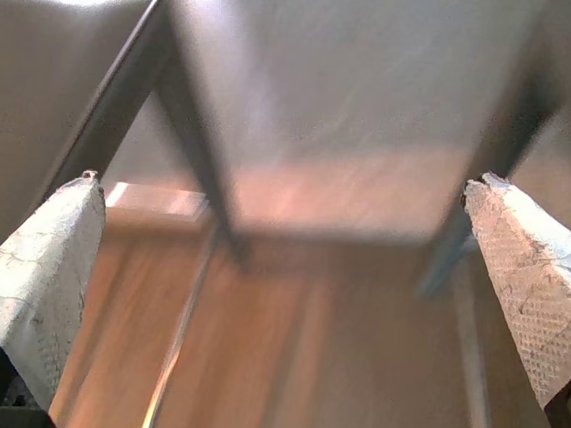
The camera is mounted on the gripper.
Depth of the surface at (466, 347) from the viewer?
about 782 millimeters
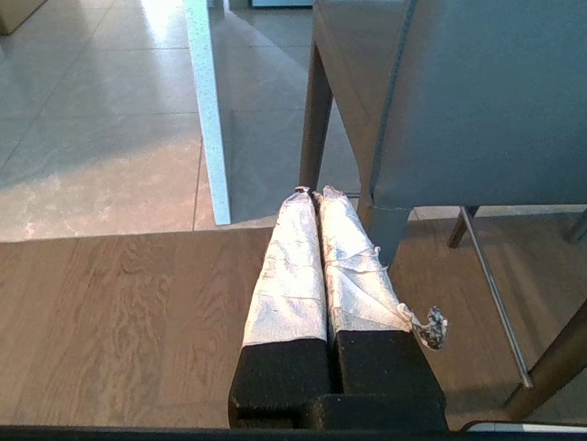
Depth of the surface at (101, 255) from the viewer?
about 950 millimeters
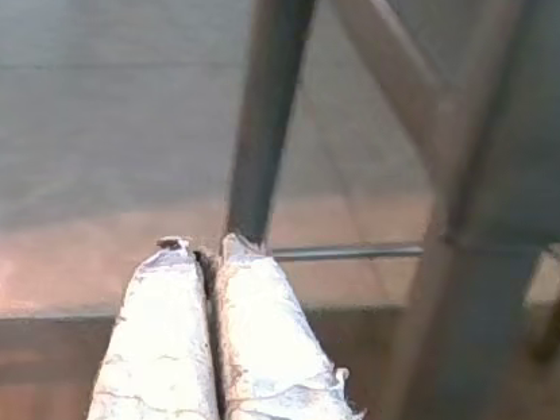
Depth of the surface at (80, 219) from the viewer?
about 1165 millimeters
